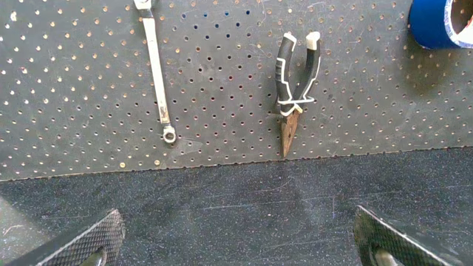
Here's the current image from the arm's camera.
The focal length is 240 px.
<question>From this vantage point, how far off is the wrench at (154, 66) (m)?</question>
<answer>About 0.307 m from the camera.</answer>
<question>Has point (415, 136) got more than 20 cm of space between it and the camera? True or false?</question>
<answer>true</answer>
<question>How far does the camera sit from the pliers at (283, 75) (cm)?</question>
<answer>Approximately 28.8 cm.</answer>
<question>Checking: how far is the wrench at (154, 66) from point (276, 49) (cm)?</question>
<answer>Somewhere around 15.8 cm.</answer>
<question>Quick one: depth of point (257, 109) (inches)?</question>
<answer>I'd say 13.4 in.</answer>
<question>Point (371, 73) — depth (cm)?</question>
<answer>Close to 32.6 cm.</answer>
